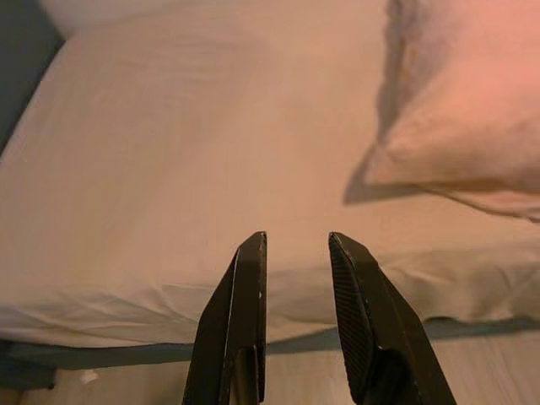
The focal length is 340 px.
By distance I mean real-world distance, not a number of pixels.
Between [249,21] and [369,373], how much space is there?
896 millimetres

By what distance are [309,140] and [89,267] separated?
15.08 inches

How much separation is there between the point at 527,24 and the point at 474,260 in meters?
0.277

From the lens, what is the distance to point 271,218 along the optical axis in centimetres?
48.2

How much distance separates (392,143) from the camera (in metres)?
0.367

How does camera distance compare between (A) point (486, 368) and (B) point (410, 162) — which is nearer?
(B) point (410, 162)

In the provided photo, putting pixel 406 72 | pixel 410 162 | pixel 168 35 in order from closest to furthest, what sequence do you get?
pixel 410 162 < pixel 406 72 < pixel 168 35

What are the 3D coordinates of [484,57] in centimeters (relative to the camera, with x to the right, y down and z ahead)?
(23.2, -14.9, 36.7)

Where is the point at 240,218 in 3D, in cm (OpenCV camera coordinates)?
(-4.2, 3.2, 49.1)

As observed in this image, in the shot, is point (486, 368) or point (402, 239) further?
point (486, 368)

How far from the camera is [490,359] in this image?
70.7 cm

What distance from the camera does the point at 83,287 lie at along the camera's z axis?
484 mm

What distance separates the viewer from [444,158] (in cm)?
36.5

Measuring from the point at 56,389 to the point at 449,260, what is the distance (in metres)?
0.939

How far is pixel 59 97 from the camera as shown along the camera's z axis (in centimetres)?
80.9

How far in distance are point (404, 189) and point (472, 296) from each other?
0.537 feet

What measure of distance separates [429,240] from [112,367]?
31.70 inches

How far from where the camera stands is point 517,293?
17.77 inches

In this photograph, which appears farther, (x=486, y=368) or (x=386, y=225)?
(x=486, y=368)

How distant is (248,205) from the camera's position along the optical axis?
50.0cm

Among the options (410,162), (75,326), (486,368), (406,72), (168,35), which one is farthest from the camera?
(168,35)

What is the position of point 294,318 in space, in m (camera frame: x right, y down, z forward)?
(0.037, 0.180, 0.503)

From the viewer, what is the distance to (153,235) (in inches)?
19.80
